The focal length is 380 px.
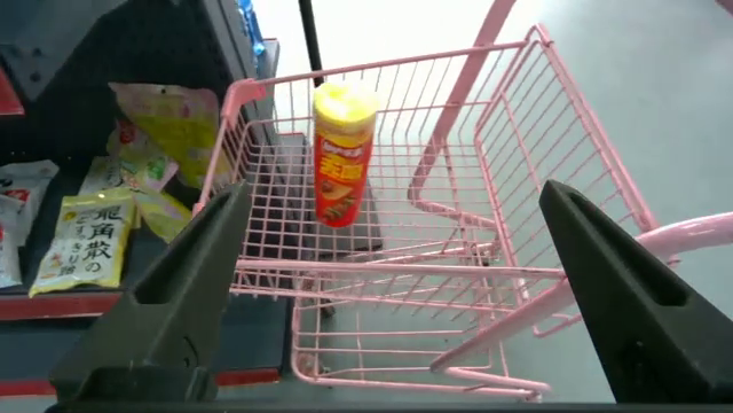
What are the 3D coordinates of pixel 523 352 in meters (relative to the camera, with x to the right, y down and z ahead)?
(0.422, 0.387, 0.996)

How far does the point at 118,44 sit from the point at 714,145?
1962 millimetres

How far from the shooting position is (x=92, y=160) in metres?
0.74

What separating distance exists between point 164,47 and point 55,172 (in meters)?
0.39

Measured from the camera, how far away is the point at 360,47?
197.1 cm

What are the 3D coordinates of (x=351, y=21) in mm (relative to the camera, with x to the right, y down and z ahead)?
(-82, -1060, 2134)

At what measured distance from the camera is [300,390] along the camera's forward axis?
0.95 meters

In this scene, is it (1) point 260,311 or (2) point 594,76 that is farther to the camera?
(2) point 594,76

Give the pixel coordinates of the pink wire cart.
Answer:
(378, 273)

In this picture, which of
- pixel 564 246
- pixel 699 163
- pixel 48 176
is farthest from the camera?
pixel 699 163

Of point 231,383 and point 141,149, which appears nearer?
point 141,149

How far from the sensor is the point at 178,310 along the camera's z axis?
7.9 centimetres

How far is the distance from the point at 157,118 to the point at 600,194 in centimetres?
132.3

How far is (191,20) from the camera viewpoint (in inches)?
20.53

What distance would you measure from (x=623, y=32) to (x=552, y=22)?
1.170ft

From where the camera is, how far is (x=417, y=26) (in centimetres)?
207.8

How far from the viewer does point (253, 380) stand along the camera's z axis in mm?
881

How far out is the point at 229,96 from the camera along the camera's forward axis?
0.53 meters
